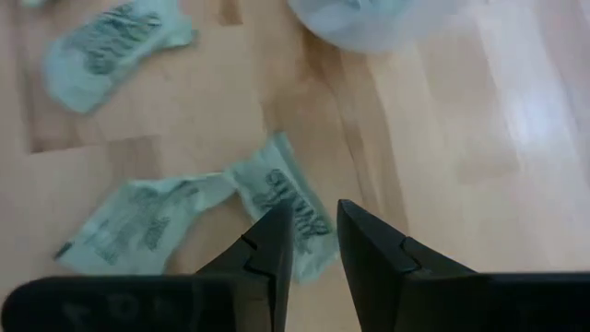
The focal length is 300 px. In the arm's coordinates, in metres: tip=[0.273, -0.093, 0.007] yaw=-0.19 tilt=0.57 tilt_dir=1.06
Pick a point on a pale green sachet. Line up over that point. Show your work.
Pale green sachet: at (267, 178)
Where the gripper would land: (310, 215)
Gap right in the picture ≈ -0.018 m
Gap up in the picture ≈ 0.015 m
Picture right, in the arm's axes = (cos(yaw), sin(yaw)) = (cos(-0.19), sin(-0.19)) = (0.982, -0.189)
Picture up, in the arm's axes = (-sin(yaw), cos(yaw)) = (0.189, 0.982)
Move = gap right × picture right + gap up × picture up = -0.018 × (0.982, -0.189) + 0.015 × (0.189, 0.982) = (-0.015, 0.018) m
New position = tip + move = (0.273, -0.093) + (-0.015, 0.018) = (0.258, -0.075) m
Length of the move = √((-0.015)² + 0.018²) = 0.023 m
Already lined up (within 0.02 m)? 0.023 ≥ 0.02, so no
